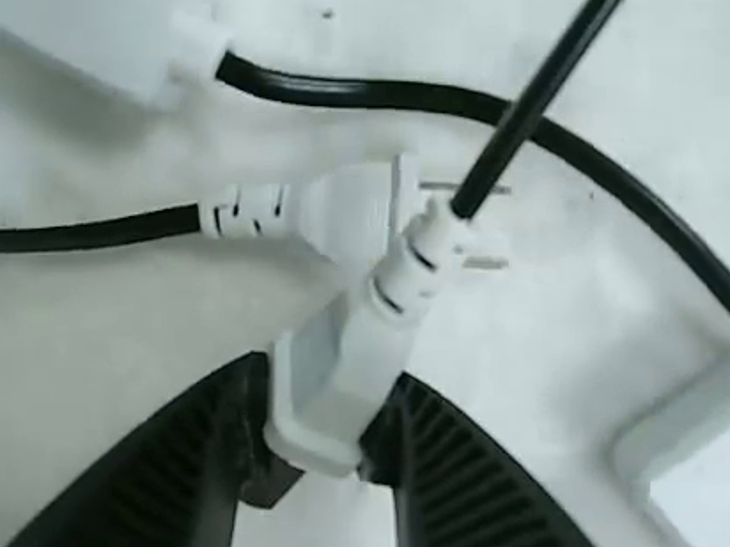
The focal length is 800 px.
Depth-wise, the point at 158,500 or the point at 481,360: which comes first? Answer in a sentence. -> Of the point at 158,500 and the point at 481,360, nearest the camera position is the point at 158,500.
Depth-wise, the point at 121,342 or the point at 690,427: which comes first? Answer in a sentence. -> Of the point at 121,342 and the point at 690,427, nearest the camera position is the point at 690,427.
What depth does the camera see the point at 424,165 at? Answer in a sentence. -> The point at 424,165 is at a depth of 5.5 in.
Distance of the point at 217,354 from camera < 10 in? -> Yes
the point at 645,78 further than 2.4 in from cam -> Yes
